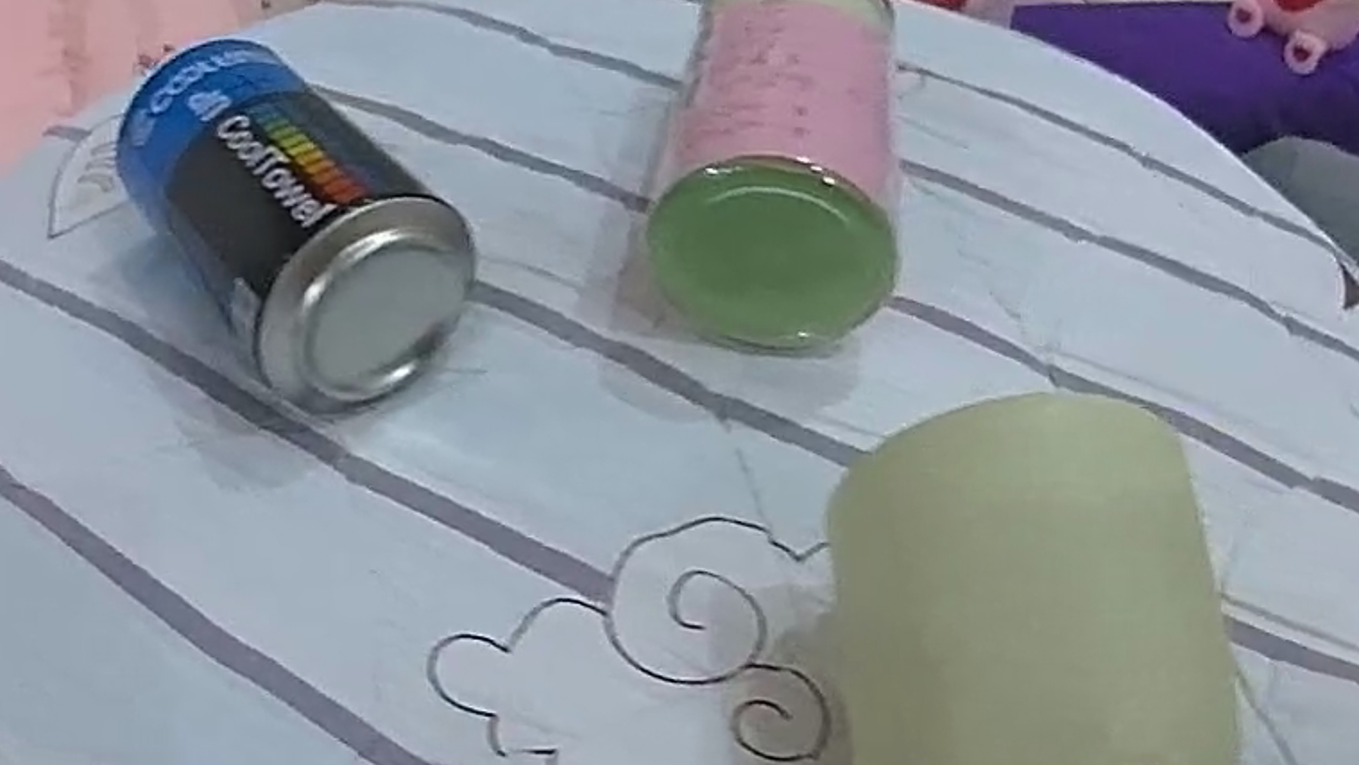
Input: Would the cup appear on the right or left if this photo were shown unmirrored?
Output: right
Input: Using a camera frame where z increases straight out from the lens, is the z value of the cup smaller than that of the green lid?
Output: yes
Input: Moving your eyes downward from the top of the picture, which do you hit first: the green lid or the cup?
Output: the green lid
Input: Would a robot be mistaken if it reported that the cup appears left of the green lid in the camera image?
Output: yes
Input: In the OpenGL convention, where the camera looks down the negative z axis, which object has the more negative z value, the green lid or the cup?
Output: the green lid
